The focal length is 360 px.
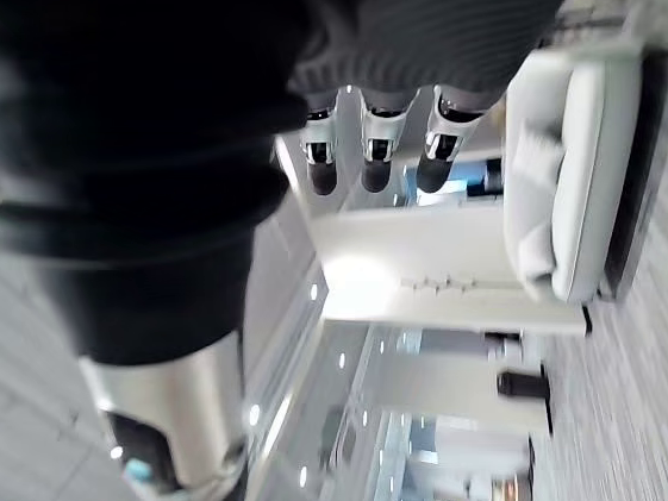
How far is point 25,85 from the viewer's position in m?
0.041

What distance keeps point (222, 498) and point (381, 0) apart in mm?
101

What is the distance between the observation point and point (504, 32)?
71 millimetres

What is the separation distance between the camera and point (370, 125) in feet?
0.500

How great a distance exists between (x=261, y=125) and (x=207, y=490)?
0.073 m

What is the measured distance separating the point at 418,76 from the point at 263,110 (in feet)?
0.139

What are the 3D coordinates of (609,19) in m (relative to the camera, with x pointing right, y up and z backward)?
(0.201, 0.169, -0.278)

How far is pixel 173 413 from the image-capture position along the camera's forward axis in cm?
6.4

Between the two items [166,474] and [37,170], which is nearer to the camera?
[37,170]

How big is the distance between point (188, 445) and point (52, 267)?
4.1 cm

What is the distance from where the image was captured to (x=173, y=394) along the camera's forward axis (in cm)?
6.3

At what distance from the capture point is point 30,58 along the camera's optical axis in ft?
0.132

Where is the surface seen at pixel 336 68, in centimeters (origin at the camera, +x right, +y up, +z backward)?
(0.0, 3.6, -7.4)

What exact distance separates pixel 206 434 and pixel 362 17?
82mm

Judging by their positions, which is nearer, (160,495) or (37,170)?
(37,170)

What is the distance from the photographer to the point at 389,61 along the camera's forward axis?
74 millimetres

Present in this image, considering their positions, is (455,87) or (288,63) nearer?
(288,63)

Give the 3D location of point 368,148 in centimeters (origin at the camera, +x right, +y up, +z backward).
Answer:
(1.5, 4.6, -16.5)

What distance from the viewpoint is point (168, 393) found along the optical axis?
0.204ft

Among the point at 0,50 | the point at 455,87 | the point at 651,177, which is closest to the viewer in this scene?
the point at 0,50

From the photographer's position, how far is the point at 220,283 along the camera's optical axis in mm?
61

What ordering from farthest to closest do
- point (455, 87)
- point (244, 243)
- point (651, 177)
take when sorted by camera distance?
point (651, 177) > point (455, 87) > point (244, 243)
